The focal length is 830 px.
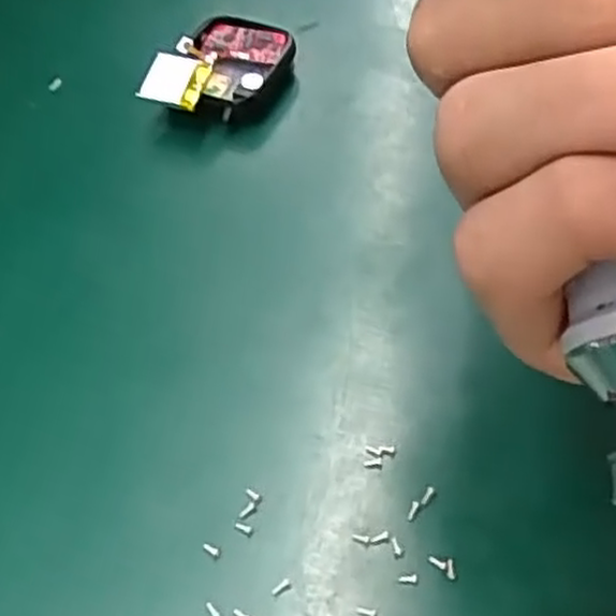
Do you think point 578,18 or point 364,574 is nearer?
point 578,18

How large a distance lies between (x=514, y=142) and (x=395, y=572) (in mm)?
113

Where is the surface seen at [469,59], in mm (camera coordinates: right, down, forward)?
(24, -37, 123)

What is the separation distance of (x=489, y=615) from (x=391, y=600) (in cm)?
2.2

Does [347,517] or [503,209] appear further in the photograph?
[347,517]

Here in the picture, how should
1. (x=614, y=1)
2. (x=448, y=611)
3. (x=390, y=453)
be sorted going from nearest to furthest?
(x=614, y=1) → (x=448, y=611) → (x=390, y=453)

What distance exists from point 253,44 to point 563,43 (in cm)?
20.1

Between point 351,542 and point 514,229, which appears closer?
point 514,229

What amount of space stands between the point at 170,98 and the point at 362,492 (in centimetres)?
14.7

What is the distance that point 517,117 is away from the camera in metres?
0.112

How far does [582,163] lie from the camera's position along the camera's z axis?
0.107 metres

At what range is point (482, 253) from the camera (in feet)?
0.394

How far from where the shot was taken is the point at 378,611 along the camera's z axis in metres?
0.185

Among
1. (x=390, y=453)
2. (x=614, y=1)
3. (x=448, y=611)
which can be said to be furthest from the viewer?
(x=390, y=453)

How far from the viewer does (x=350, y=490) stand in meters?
0.203

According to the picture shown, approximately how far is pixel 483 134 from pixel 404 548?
0.111m

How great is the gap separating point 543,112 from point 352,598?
0.122 metres

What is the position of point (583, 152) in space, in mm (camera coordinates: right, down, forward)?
(36, -20, 108)

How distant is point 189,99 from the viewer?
27.3cm

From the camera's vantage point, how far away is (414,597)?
18.6 centimetres

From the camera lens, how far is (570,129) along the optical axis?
0.107m

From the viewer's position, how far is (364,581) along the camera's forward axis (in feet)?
0.620

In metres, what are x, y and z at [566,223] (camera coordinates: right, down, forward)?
(0.034, -0.011, 0.107)
